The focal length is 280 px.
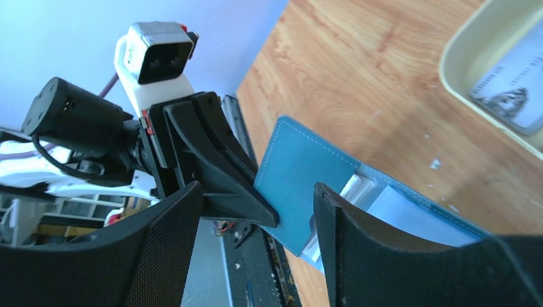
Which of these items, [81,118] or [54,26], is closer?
[81,118]

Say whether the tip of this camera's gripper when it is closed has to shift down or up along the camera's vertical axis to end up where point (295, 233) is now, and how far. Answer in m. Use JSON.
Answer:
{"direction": "down", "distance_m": 0.042}

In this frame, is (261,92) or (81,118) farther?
(261,92)

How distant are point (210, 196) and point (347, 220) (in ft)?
0.526

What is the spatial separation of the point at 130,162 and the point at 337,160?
218 mm

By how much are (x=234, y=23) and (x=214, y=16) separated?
0.143 feet

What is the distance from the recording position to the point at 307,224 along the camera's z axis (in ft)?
0.649

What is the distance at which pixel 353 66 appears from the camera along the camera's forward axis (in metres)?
0.369

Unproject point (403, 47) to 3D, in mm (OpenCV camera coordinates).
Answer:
(152, -119, 309)

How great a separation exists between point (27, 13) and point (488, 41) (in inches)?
28.25

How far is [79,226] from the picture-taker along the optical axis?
394.1 centimetres

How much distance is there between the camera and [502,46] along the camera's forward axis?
0.220 m

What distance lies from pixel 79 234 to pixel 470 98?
489.6cm

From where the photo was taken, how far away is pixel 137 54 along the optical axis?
0.195 metres

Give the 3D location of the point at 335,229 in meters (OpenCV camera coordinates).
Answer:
(0.024, 0.028, 0.097)

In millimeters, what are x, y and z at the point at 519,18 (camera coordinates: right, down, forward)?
(194, -103, 211)

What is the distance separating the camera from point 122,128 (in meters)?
0.263

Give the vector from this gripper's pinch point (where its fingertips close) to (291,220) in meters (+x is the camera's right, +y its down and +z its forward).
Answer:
(0.022, 0.031, 0.056)

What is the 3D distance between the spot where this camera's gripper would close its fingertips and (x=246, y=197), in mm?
69

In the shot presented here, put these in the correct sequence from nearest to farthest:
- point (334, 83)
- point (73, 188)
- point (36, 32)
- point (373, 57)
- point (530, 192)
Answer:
point (530, 192)
point (373, 57)
point (334, 83)
point (73, 188)
point (36, 32)

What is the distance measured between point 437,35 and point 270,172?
231 mm

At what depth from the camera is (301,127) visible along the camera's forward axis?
0.563ft

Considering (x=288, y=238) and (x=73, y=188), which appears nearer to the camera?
(x=288, y=238)

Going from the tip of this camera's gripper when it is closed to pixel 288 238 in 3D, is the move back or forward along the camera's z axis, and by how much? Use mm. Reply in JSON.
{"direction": "forward", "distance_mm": 64}

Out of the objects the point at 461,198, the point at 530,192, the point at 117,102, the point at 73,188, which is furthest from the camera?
the point at 117,102

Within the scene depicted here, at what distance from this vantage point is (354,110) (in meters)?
0.347

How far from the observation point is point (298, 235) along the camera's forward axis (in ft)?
0.675
